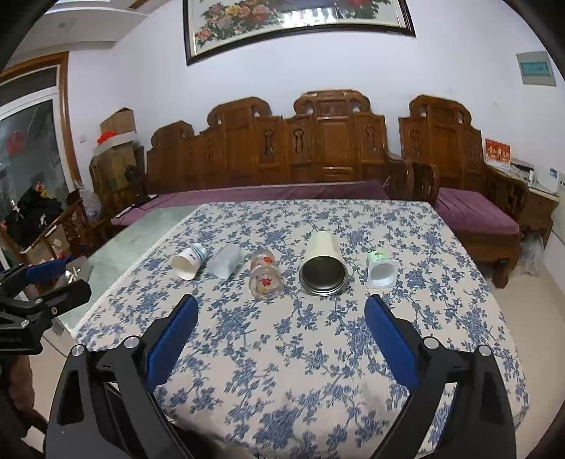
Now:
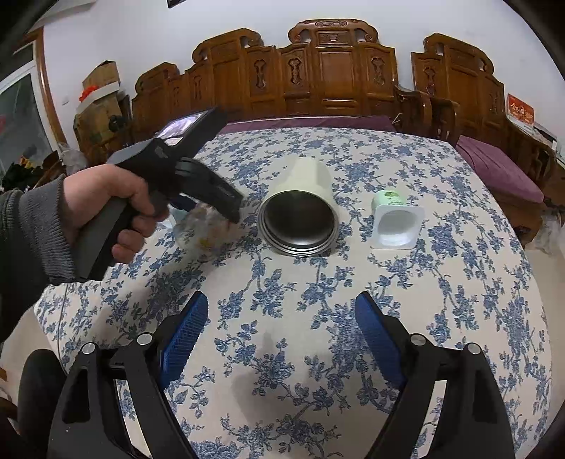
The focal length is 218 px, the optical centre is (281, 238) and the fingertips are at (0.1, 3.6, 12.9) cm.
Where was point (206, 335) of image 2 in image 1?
[268, 344]
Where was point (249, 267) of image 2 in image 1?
[291, 303]
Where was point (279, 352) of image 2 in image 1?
[318, 348]
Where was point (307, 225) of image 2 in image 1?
[327, 277]
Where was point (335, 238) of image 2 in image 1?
[345, 284]
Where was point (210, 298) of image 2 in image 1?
[267, 323]
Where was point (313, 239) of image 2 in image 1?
[331, 285]
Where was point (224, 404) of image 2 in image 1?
[286, 383]
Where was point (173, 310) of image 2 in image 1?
[240, 332]
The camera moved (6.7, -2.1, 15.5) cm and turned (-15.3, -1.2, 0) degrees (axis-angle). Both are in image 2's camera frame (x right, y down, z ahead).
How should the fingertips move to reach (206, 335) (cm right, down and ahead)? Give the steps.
Same point in image 1: (268, 344)
Lens distortion: too large to triangulate
Depth by eye ~ 20.6 cm
Right of the camera ~ -8.0 cm
Down from the camera ~ 10.4 cm
From the fingertips = (right, down, depth) - fingertips = (-8.0, 10.4, 20.6) - (0.1, 3.6, 12.9) = (-8.1, 6.8, 7.7) cm
Is that point where the fingertips would close? no
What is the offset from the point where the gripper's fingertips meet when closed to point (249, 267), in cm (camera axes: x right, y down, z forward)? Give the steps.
Same point in image 1: (291, 303)
Lens distortion: small
Without the rotation = (291, 303) rotated by (15.3, 1.2, 0) degrees = (295, 243)
Parallax in x = 295 - 249 = 46 px
Pixels from centre = 295 - 281 = 14 px
Depth = (focal length * move right - pixels from centre * move ahead) / parallax = (218 * 6.7 - 14 * 15.5) / 46 = (1460.6 - 217) / 46 = 1243.6 / 46 = 27.0 cm
Right of the camera = (x - centre x) * depth / focal length = (249 - 281) * 27.0 / 218 = -4.0 cm
Down from the camera = (y - centre y) * depth / focal length = (267 - 238) * 27.0 / 218 = 3.6 cm
From the fingertips = (right, down, depth) - fingertips = (-4.0, 3.6, 27.0) - (0.1, 3.6, 12.9) = (-4.1, 0.0, 14.1) cm
Is that point where the fingertips would close? no
